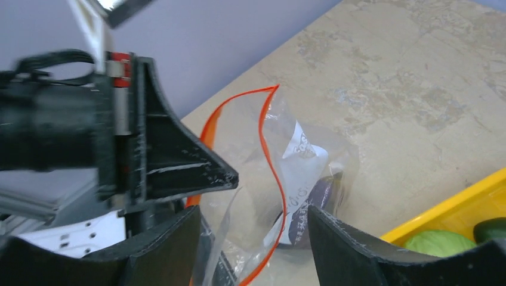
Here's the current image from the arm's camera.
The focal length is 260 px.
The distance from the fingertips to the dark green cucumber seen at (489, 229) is 33.8 centimeters.
